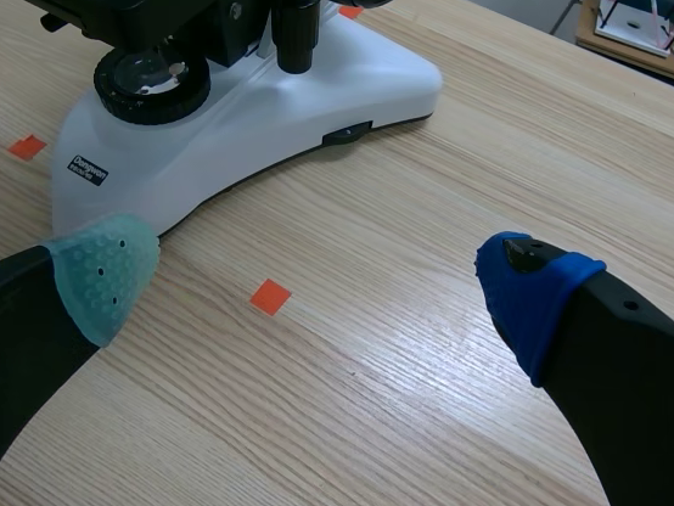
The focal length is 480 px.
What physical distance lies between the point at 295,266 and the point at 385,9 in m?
0.32

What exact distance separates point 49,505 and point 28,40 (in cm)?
36.9

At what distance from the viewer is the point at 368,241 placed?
0.34 m

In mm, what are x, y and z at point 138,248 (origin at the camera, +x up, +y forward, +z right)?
(1, 115, -47)

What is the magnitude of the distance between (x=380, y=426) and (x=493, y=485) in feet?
0.23

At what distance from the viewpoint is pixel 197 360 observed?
285 mm

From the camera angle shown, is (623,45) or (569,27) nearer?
(623,45)

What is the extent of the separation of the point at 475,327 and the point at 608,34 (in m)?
1.03

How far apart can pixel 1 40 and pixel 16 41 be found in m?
0.01

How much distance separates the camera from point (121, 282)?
0.11 metres

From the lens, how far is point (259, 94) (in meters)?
0.31

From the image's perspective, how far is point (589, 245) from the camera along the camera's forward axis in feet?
1.16

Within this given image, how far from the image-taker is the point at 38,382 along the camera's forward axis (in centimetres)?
9.3

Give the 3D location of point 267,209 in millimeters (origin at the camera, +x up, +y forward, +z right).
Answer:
(31, 343, -50)

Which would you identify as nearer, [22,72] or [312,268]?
[312,268]

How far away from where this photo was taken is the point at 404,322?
0.31 m

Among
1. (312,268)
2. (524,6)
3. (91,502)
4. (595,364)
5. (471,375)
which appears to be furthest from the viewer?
(524,6)

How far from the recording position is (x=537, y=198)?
37.3 centimetres

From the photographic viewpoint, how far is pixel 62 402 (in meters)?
0.27

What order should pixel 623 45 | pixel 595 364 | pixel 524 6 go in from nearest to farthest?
pixel 595 364 → pixel 623 45 → pixel 524 6

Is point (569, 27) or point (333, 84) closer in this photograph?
point (333, 84)

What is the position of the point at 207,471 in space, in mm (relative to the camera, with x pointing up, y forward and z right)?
(-116, 256, -69)

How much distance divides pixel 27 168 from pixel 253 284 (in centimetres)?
18.7
